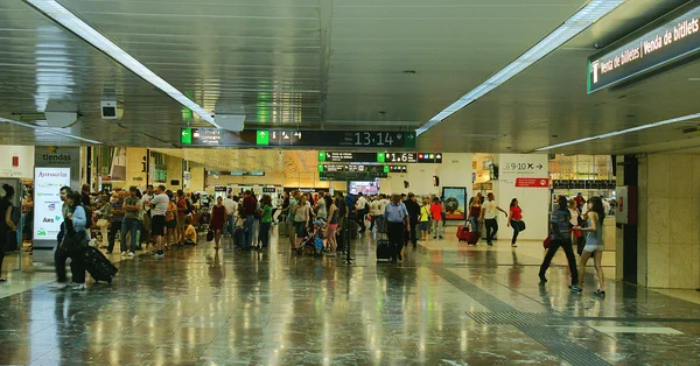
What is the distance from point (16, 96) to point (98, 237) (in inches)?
405

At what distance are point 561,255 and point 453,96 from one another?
459 inches

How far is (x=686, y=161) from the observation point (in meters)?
14.6

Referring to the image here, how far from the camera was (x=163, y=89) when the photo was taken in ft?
36.9

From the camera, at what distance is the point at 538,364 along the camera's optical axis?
23.3 feet

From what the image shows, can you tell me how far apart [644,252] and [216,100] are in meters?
9.03

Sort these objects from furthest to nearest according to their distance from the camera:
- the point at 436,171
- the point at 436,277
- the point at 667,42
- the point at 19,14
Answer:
the point at 436,171 → the point at 436,277 → the point at 19,14 → the point at 667,42

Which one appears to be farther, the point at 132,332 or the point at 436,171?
the point at 436,171

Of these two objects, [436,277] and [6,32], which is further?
[436,277]

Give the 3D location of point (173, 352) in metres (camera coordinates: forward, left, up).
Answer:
(7.31, 1.82, -1.74)

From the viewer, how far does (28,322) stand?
8.80 m

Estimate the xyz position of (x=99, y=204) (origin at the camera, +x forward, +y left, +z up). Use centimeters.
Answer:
(2208, 777, -67)

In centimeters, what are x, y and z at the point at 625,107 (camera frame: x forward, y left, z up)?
(1104, -428, 117)

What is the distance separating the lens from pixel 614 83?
650 centimetres

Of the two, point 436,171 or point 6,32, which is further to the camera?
point 436,171

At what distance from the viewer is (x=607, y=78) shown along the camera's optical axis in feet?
22.1

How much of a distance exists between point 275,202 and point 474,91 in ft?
112

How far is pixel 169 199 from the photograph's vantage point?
798 inches

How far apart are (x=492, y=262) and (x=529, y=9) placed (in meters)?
12.5

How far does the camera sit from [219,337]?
8102 mm

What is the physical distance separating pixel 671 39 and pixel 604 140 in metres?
10.9

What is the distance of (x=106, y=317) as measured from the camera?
9195mm

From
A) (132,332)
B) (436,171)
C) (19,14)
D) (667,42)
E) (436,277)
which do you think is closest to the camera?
(667,42)
